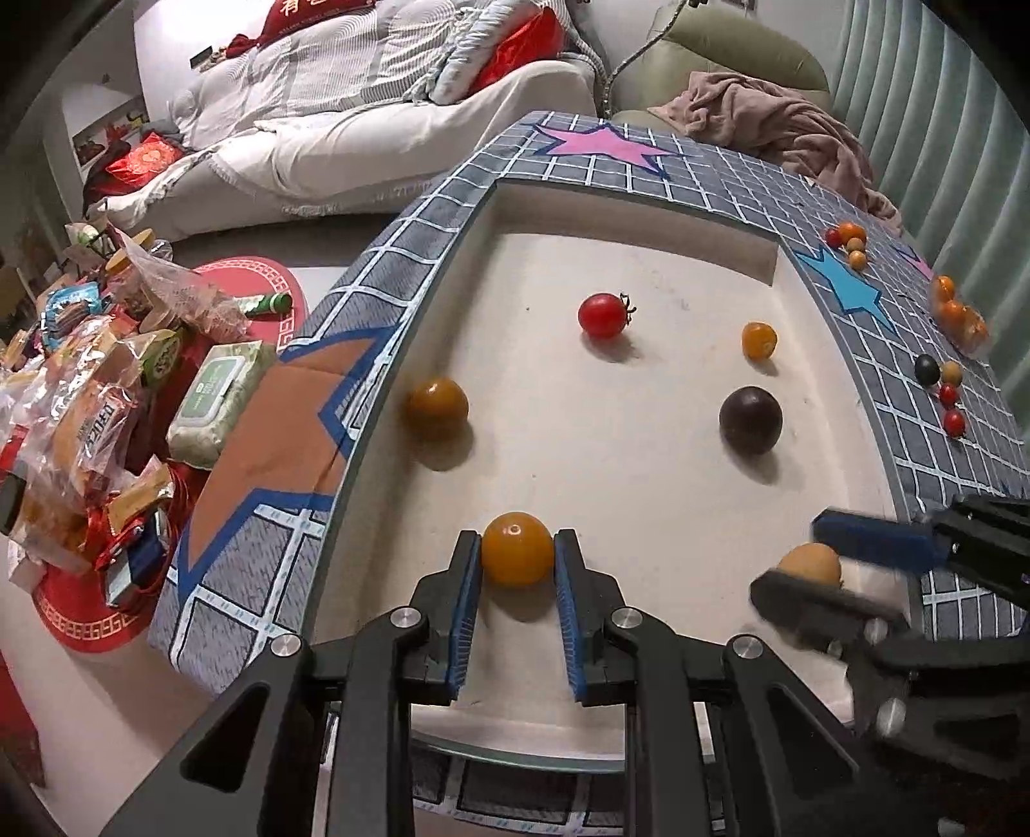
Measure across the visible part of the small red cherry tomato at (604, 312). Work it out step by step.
True size ≈ 2.1 cm
Edge pixels: (594, 294), (618, 334)
Size in the image = √((618 − 594)² + (334 − 294)²) = 47 px
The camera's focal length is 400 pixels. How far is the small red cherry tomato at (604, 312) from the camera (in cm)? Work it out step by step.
Depth = focal length × true size / size in the image = 400 × 2.1 / 47 = 17.9 cm
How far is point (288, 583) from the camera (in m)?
0.119
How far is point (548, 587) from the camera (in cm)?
12.3
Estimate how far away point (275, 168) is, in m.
0.884
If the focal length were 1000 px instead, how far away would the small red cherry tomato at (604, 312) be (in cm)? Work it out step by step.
Depth = focal length × true size / size in the image = 1000 × 2.1 / 47 = 44.7 cm
